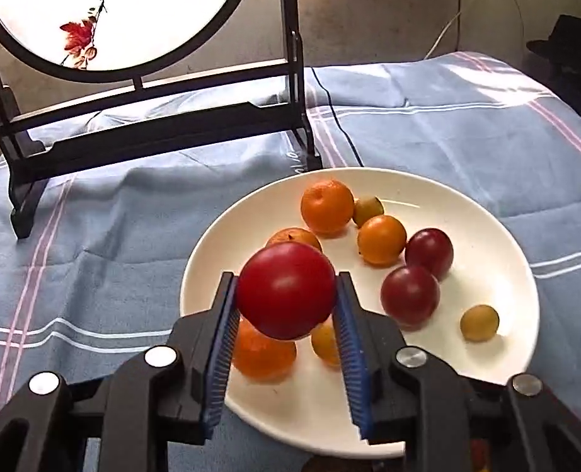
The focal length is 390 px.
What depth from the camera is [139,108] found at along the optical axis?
0.535 m

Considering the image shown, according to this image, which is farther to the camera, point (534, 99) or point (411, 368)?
point (534, 99)

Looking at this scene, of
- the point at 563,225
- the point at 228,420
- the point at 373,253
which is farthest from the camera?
the point at 563,225

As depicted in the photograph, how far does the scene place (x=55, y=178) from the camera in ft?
1.415

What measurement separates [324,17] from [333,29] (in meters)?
0.046

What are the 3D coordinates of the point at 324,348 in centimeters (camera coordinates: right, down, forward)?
(2.0, 6.9, 22.8)

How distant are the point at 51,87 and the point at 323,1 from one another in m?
0.852

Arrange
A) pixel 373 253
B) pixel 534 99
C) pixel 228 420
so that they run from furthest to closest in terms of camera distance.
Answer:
pixel 534 99 > pixel 373 253 > pixel 228 420

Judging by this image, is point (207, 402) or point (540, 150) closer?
point (207, 402)

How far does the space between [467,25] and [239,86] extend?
864mm

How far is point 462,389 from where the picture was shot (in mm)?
69

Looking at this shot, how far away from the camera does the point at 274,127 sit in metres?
0.424

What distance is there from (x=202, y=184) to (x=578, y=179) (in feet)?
1.440

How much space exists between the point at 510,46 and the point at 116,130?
4.144ft

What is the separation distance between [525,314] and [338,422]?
0.473 ft

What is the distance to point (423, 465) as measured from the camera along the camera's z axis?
5.4cm

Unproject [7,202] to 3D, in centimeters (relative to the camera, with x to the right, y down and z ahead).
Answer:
(-35.3, -3.0, 38.8)

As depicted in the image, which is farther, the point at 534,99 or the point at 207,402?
the point at 534,99

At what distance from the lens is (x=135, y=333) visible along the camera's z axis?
10.73 inches

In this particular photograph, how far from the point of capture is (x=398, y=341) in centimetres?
9.0

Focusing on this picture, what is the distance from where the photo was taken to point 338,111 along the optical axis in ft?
1.675

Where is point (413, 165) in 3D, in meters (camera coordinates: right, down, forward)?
(0.137, -0.076, 0.410)

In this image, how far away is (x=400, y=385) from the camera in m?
0.077
